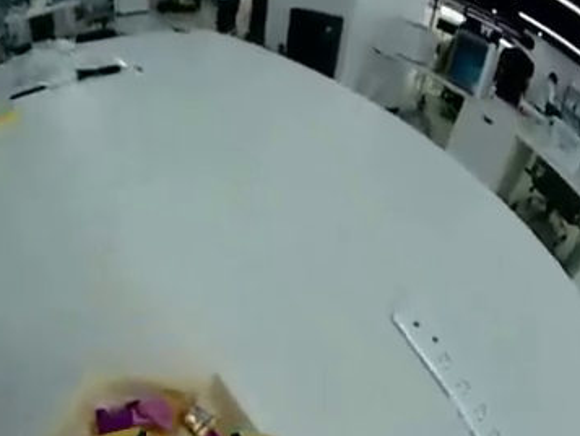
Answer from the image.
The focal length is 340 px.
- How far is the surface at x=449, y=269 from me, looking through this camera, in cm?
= 52.5
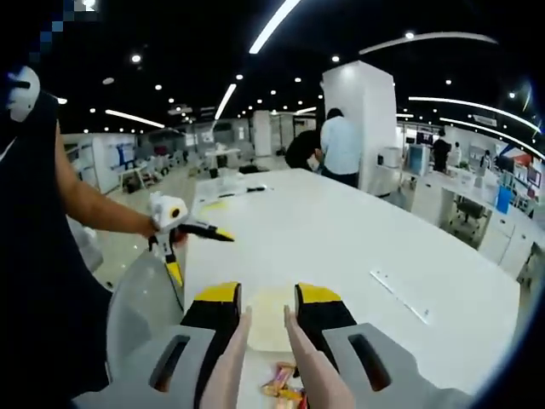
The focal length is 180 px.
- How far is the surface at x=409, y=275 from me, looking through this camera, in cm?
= 44.6
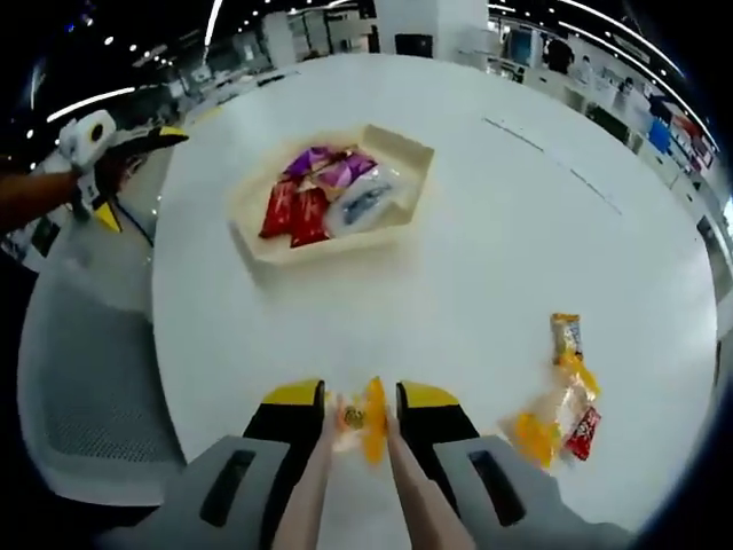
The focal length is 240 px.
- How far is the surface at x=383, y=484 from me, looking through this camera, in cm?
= 10.8
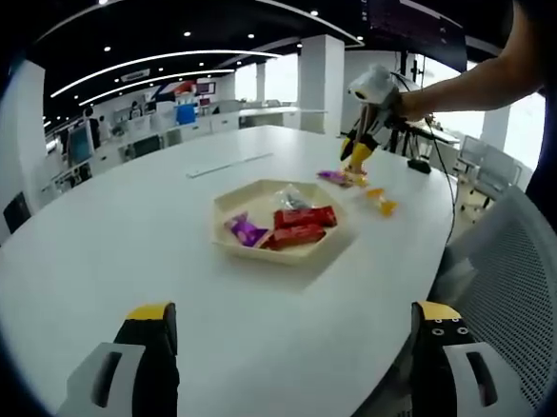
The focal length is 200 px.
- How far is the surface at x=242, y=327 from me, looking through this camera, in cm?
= 17.5
